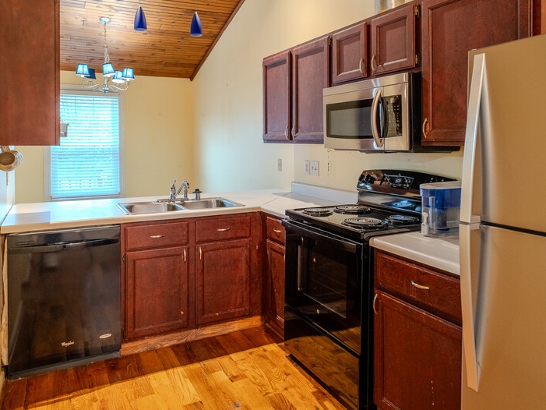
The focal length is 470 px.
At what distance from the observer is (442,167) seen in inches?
97.7

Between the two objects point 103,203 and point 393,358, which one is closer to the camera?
point 393,358

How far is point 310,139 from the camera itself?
10.2 ft

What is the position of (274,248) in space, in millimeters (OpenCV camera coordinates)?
(12, 293, 3157)

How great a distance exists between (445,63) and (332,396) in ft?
5.75

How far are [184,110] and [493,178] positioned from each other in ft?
20.5

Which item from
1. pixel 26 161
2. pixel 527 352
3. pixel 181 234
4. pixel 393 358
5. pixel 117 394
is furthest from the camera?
pixel 26 161

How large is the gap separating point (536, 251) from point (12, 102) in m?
2.22

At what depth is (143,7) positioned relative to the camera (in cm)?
502

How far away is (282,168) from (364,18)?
166 cm

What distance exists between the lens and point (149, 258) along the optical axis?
9.73ft

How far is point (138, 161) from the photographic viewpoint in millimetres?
6927

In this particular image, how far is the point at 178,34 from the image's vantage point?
18.6ft

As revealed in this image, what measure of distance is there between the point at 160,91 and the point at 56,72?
4798mm

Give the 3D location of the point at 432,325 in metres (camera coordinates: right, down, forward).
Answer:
(0.63, 0.47, 1.80)

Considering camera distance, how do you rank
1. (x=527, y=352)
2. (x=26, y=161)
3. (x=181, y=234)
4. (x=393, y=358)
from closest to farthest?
(x=527, y=352)
(x=393, y=358)
(x=181, y=234)
(x=26, y=161)

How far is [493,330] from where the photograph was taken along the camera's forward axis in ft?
4.52

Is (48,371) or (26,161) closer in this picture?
(48,371)

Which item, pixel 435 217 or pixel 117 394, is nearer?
pixel 435 217

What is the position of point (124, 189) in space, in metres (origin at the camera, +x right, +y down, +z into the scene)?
(-2.16, -0.23, 6.88)

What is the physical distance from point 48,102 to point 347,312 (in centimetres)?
177

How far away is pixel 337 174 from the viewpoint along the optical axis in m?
3.47

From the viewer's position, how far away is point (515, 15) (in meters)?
1.73
